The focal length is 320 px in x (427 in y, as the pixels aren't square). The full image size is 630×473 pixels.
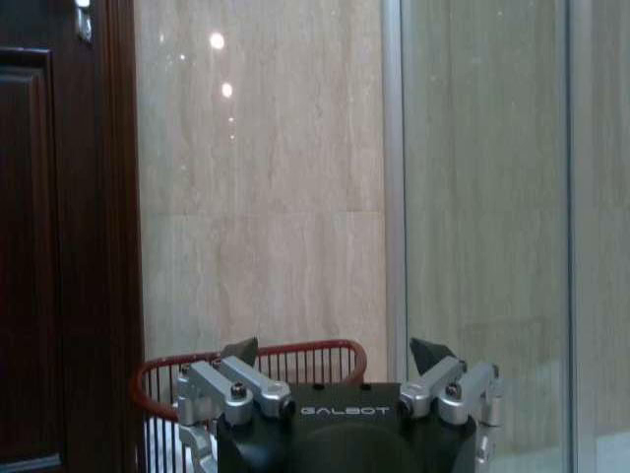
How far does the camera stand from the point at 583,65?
32.6cm

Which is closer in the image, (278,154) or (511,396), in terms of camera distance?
(511,396)

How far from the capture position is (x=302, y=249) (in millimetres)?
654

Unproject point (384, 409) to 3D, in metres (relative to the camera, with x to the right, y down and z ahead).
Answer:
(0.026, 0.050, 0.125)

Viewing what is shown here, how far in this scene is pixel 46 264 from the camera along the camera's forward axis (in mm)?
650

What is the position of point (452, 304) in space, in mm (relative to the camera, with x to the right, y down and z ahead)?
(221, 77, 524)

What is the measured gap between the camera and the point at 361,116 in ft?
2.227

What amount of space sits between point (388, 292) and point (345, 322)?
0.338 ft

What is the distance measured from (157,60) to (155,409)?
0.464 metres

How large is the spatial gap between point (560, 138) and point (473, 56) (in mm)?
176

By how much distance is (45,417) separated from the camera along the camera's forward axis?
653 millimetres

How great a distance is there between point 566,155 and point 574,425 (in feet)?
0.705

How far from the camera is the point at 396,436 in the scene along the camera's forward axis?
112 millimetres

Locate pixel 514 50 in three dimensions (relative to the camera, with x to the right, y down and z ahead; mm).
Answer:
(249, -180, 401)

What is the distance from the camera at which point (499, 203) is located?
1.406 ft

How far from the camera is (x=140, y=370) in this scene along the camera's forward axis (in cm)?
52.5

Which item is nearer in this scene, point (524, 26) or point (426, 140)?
point (524, 26)

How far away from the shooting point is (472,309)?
1.567 feet

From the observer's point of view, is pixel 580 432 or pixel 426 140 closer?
pixel 580 432

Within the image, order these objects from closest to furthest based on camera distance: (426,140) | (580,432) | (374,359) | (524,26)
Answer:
(580,432), (524,26), (426,140), (374,359)

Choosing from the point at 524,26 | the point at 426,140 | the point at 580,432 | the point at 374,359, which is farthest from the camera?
the point at 374,359

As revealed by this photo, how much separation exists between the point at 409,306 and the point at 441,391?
1.738 feet

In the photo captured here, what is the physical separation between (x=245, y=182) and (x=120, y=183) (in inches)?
8.65
